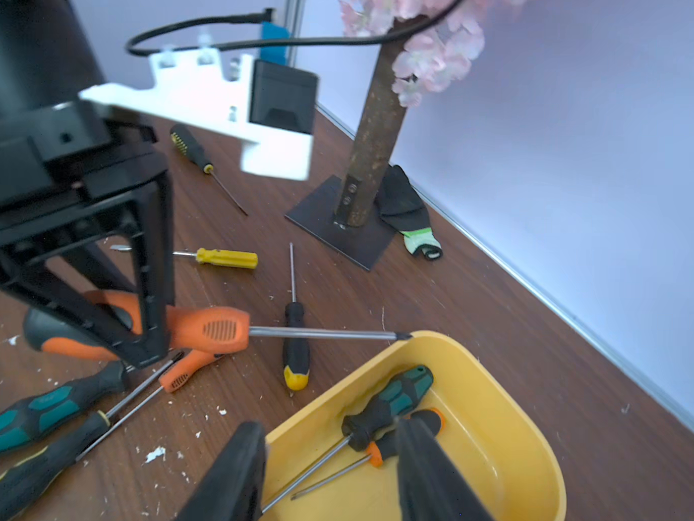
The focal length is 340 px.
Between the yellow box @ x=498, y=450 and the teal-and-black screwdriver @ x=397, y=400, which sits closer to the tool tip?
the teal-and-black screwdriver
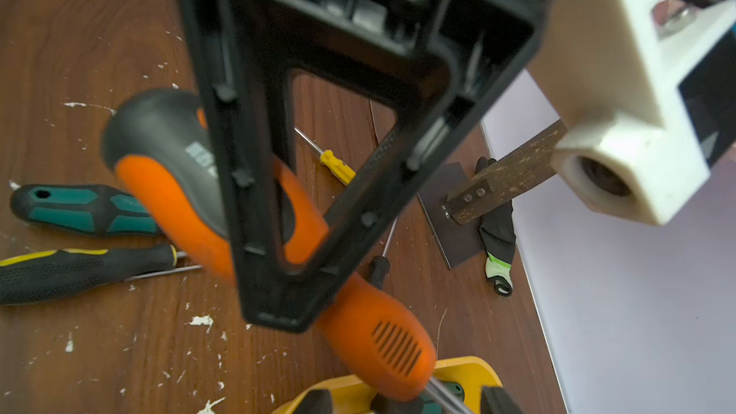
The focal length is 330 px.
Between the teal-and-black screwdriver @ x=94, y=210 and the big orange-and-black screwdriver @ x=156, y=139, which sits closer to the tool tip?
the big orange-and-black screwdriver
